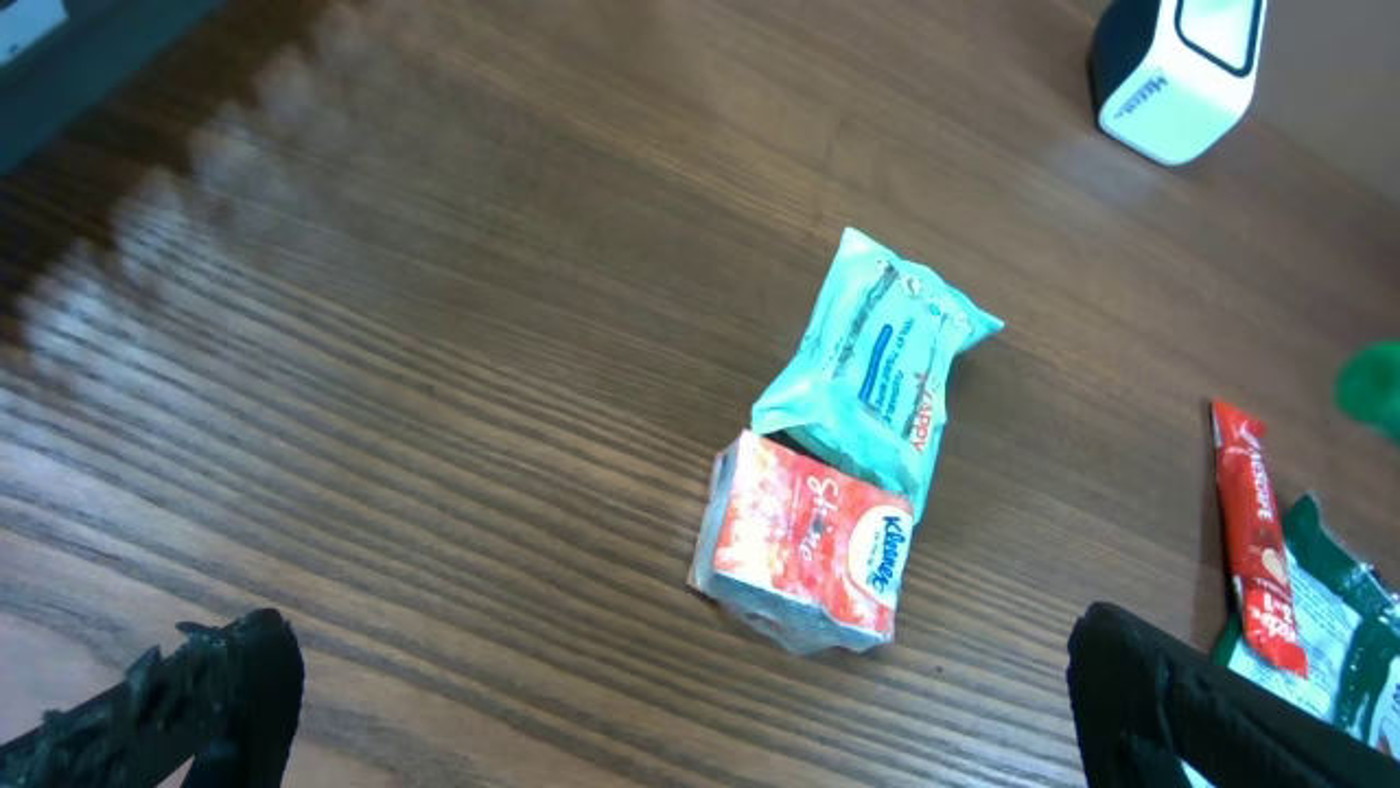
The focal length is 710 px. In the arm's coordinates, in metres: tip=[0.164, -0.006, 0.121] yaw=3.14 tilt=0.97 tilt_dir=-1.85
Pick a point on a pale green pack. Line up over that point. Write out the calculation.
Pale green pack: pixel (854, 397)
Spot straight below the gripper: (519, 700)
Error right in the picture ≈ 0.112 m
Error up in the picture ≈ 0.111 m
Picture right, in the arm's axes = (cos(yaw), sin(yaw)) = (cos(3.14), sin(3.14)) = (-1.000, 0.002)
Picture up, in the arm's axes = (-sin(yaw), cos(yaw)) = (-0.002, -1.000)
Move = error right × picture right + error up × picture up = 0.112 × (-1.000, 0.002) + 0.111 × (-0.002, -1.000) = (-0.112, -0.111) m
Goal = tip + move = (0.164, -0.006) + (-0.112, -0.111) = (0.052, -0.117) m
Distance to move = √((-0.112)² + (-0.111)²) = 0.158 m
Lined up to begin with (within 0.02 m)? 0.158 ≥ 0.02, so no
